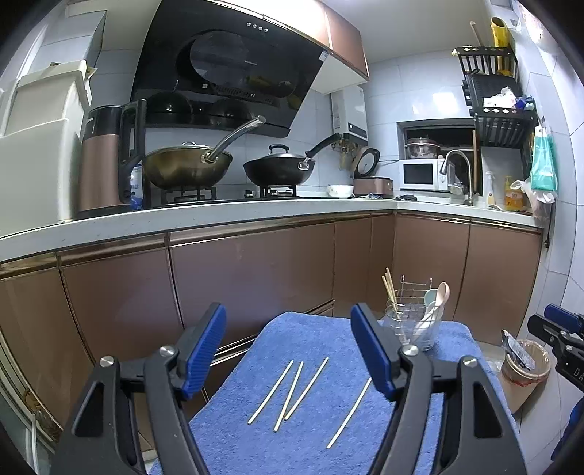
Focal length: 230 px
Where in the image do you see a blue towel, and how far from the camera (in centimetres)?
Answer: (314, 339), 53.4 cm
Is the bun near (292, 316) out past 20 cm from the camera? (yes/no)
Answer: I'd need a view that shows the bun, and this one doesn't.
